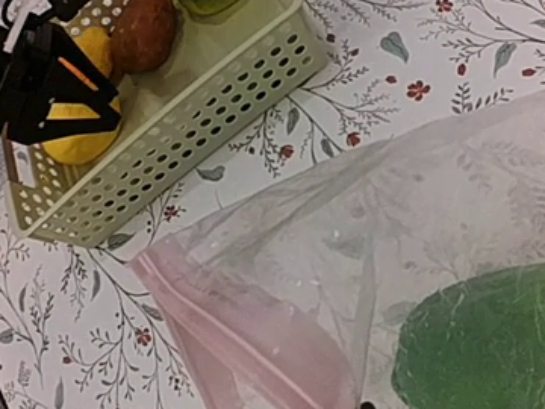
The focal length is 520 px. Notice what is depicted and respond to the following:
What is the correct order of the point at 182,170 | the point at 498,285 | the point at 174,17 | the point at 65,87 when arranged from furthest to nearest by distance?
1. the point at 174,17
2. the point at 182,170
3. the point at 65,87
4. the point at 498,285

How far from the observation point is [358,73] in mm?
389

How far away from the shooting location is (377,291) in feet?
1.149

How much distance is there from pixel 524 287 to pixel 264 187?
0.202 metres

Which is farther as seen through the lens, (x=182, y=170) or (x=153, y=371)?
(x=182, y=170)

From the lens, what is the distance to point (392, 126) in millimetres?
364

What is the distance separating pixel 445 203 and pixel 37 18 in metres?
0.323

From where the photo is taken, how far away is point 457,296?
0.326 meters

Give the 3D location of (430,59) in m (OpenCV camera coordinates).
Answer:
(0.119, -0.109, 0.366)

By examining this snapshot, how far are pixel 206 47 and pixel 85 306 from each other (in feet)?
0.845

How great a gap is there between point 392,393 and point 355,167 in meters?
0.163

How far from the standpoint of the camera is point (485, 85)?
342 millimetres

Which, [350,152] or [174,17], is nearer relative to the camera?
[350,152]

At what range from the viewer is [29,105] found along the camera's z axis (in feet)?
1.103

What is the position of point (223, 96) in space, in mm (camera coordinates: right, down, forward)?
(-37, -78, 371)

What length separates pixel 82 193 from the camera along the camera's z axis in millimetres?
379

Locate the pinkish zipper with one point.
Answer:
(247, 358)

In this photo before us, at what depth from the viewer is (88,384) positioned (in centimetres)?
40.9
